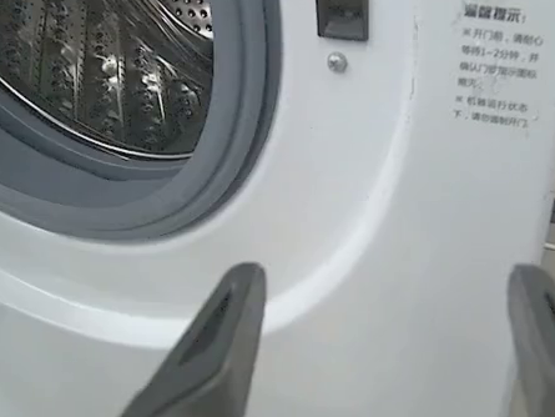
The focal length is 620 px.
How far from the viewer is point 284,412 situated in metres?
0.39

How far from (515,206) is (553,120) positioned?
4.2 centimetres

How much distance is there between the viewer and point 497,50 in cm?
24.6

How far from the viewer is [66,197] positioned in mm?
430

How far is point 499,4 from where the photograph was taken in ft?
0.78

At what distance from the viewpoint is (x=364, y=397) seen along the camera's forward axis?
0.36 metres

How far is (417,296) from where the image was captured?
0.31 meters

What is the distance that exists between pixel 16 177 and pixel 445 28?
1.063ft

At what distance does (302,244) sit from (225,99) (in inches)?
3.29

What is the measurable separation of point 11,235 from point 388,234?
280 millimetres

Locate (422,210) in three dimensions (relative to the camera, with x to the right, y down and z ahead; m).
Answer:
(0.068, 0.001, 0.288)

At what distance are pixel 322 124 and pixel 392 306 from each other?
99 millimetres

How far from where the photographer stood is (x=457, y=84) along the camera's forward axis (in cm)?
25.8

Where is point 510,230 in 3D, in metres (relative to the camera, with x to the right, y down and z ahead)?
(0.107, 0.009, 0.276)

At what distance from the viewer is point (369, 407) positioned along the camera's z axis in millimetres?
363

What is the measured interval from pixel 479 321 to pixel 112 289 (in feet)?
0.79

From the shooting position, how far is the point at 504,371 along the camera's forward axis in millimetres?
314

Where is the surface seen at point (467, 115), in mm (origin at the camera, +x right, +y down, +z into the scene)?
(80, -39, 262)
